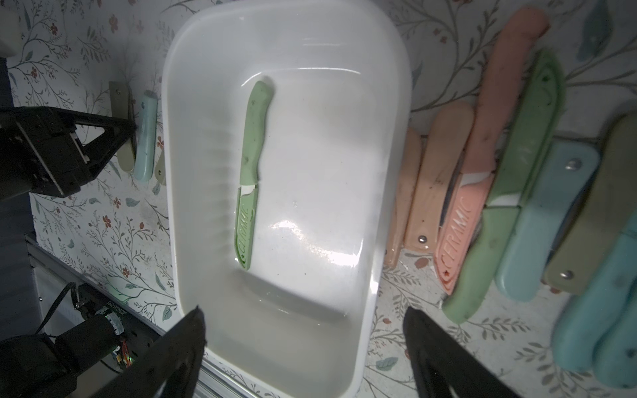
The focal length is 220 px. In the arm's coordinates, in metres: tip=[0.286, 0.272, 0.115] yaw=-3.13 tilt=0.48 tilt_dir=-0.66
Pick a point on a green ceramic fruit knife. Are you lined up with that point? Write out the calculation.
Green ceramic fruit knife: pixel (262, 93)
Where the gripper would land: (356, 238)
Gap right in the picture ≈ -0.085 m
Gap up in the picture ≈ 0.115 m
Picture right, in the arm's axes = (cos(yaw), sin(yaw)) = (cos(-3.13), sin(-3.13)) = (-1.000, -0.012)
Picture up, in the arm's axes = (-sin(yaw), cos(yaw)) = (0.012, -1.000)
Move = gap right * picture right + gap up * picture up = -0.085 * (-1.000, -0.012) + 0.115 * (0.012, -1.000) = (0.086, -0.114) m
New position = tip + move = (0.286, 0.272) + (0.086, -0.114) = (0.372, 0.158) m
Length of the move = sqrt(0.086^2 + (-0.114)^2) = 0.143 m
Lined up (within 0.02 m)? 0.143 >= 0.02, so no
